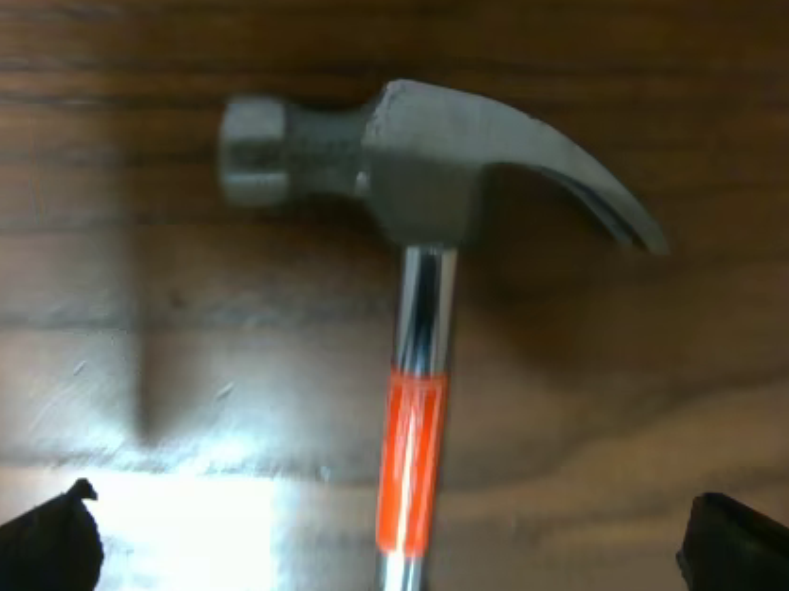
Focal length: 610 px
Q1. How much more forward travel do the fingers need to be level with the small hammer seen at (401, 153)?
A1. 0.022m forward.

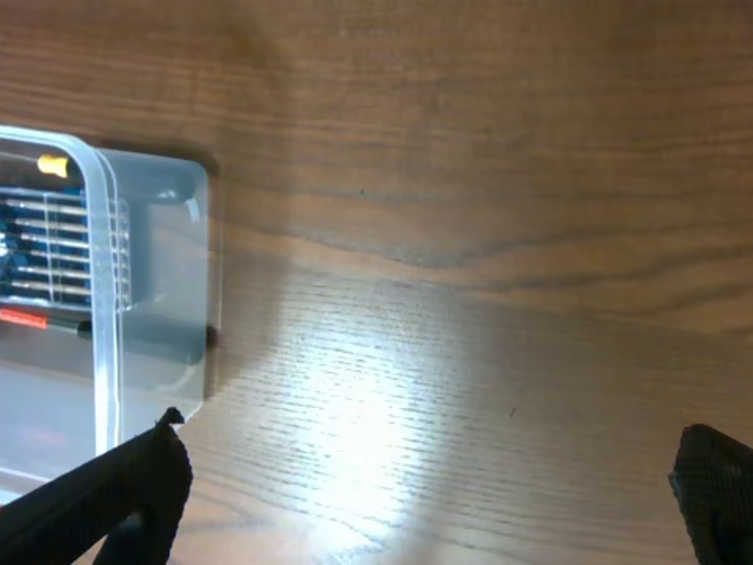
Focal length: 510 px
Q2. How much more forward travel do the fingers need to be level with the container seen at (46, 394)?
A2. 0.220m forward.

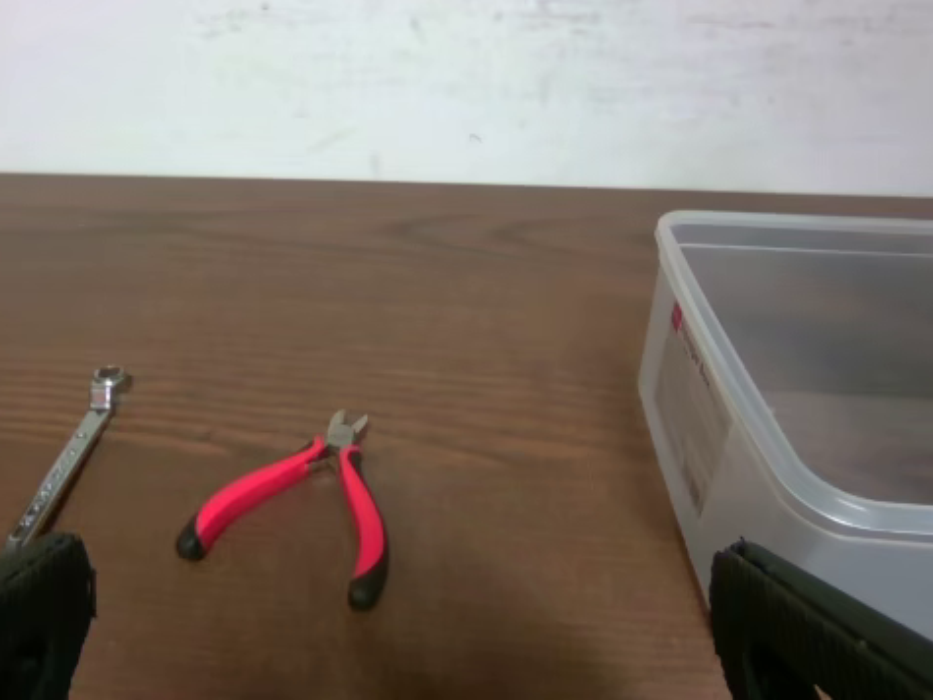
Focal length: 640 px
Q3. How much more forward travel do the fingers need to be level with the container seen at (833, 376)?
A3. 0.235m forward.

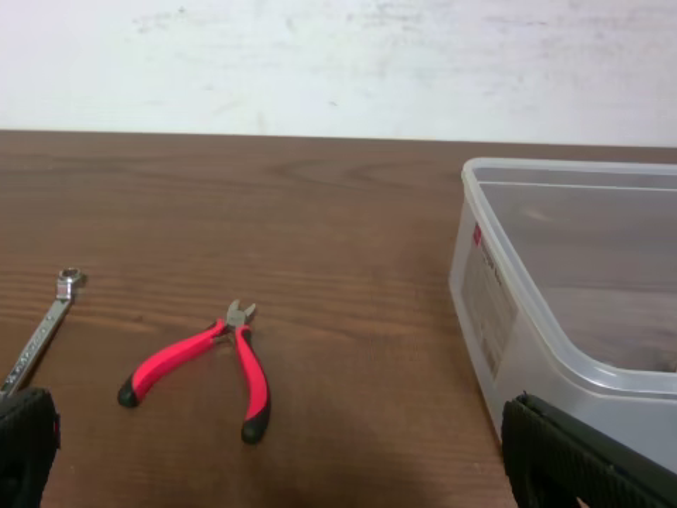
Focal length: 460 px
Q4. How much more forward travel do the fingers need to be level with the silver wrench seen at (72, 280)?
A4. 0.228m forward.

